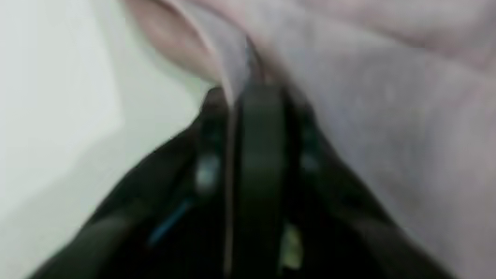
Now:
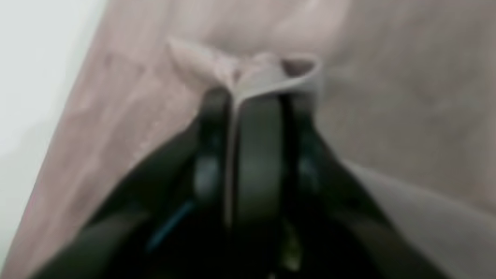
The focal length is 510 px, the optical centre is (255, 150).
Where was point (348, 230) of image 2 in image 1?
on the gripper
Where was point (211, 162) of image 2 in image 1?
on the gripper
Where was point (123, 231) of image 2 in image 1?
on the gripper
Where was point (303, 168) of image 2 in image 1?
on the gripper
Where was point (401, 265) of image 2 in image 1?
on the gripper
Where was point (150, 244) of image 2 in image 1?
on the gripper
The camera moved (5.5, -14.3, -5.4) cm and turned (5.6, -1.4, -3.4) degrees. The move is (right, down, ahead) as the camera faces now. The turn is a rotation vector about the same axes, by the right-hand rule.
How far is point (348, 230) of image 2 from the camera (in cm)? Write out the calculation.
Match in image 1: it moves with the camera, so can't triangulate
Depth ≈ 7.9 cm
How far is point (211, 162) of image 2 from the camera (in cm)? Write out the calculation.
Match in image 1: it moves with the camera, so can't triangulate
Depth ≈ 9.2 cm
